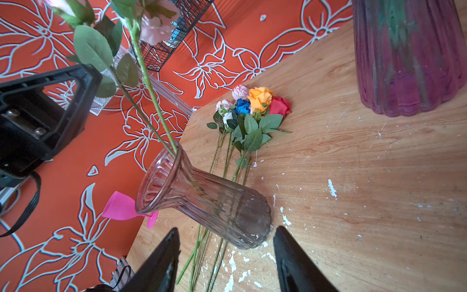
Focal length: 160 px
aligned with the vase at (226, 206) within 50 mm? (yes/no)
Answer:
No
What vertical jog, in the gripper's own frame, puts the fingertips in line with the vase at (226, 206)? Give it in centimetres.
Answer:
down: 11
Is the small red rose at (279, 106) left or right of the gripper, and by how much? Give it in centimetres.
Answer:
right: 13
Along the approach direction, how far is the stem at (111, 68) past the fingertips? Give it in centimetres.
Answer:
18
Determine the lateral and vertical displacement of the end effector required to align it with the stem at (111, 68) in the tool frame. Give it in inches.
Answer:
left: 6 / up: 3
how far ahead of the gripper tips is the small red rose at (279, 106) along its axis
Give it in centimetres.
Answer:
32
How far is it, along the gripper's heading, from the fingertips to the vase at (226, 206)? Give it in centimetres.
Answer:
12
